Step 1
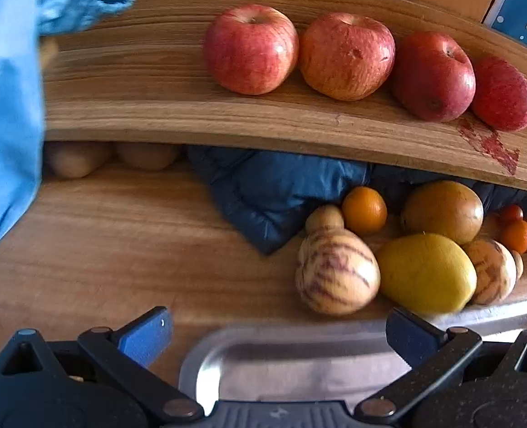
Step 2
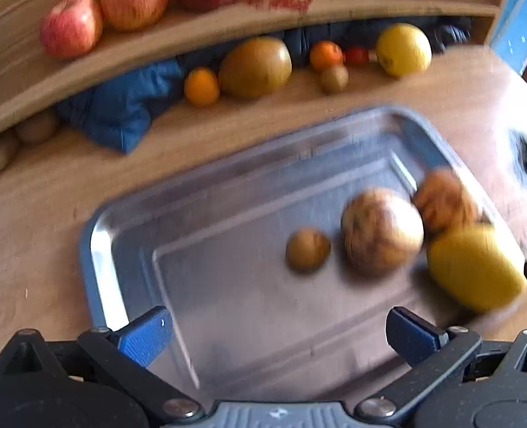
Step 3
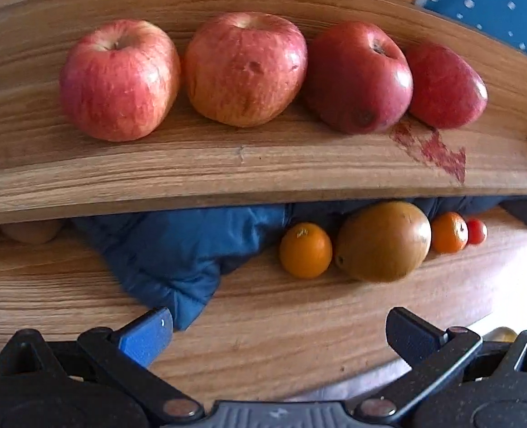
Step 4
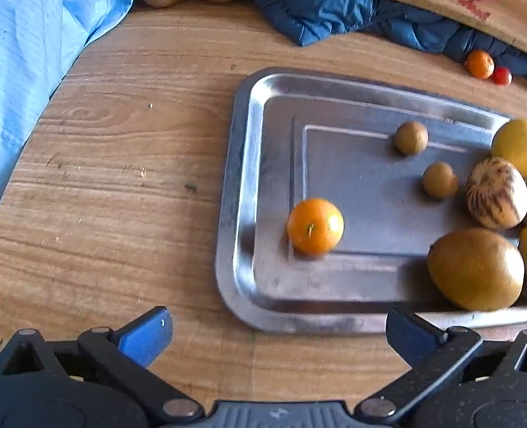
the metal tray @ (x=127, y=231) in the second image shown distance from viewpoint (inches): 9.7
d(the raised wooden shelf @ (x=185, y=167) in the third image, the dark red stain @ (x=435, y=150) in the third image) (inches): 6.6
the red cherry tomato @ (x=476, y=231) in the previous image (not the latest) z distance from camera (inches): 9.7
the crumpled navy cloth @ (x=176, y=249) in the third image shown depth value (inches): 6.9
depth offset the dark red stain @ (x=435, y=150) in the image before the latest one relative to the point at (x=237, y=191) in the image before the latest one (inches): 1.8
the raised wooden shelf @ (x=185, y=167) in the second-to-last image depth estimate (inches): 6.6
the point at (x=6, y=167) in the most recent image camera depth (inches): 9.4
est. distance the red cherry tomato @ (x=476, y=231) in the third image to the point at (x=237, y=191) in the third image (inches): 8.4
